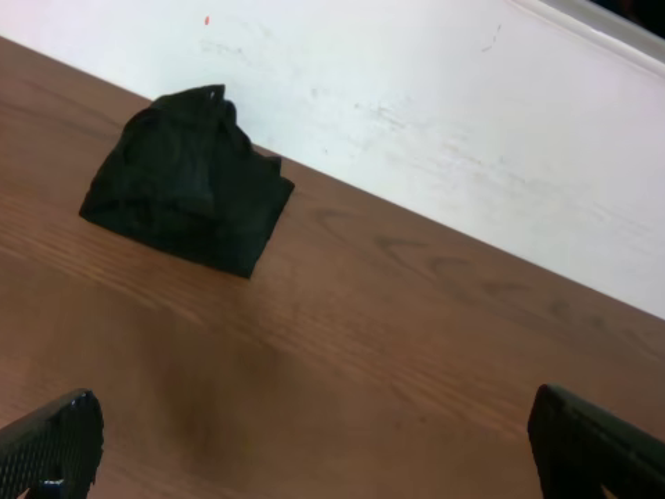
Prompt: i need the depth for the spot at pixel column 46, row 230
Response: Roughly 52.3 centimeters from the viewpoint.

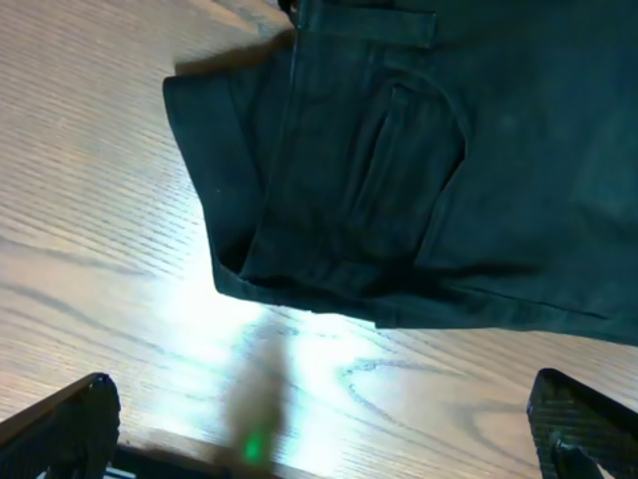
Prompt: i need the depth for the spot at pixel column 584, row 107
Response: Roughly 22.6 centimeters from the viewpoint.

